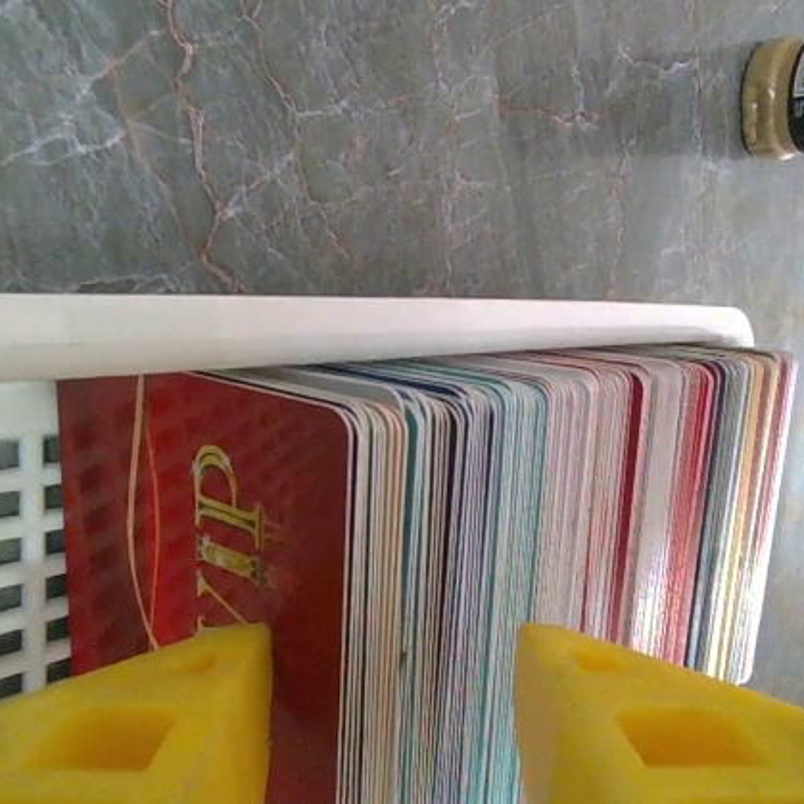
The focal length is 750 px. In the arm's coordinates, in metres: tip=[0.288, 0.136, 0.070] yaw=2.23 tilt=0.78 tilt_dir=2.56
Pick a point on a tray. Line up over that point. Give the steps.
Tray: at (252, 336)
Where the gripper would land: (398, 659)
Error right in the picture ~ -0.011 m
Error up in the picture ~ 0.040 m
Picture right, in the arm's axes = (cos(yaw), sin(yaw)) = (cos(2.23), sin(2.23)) = (-0.612, 0.790)
Picture up, in the arm's axes = (-sin(yaw), cos(yaw)) = (-0.790, -0.612)
Move = error right * picture right + error up * picture up = -0.011 * (-0.612, 0.790) + 0.040 * (-0.790, -0.612) = (-0.025, -0.033) m
New position = tip + move = (0.288, 0.136) + (-0.025, -0.033) = (0.263, 0.103) m
Length of the move = sqrt((-0.025)**2 + (-0.033)**2) = 0.041 m
Already lined up (within 0.02 m)? 0.041 >= 0.02, so no
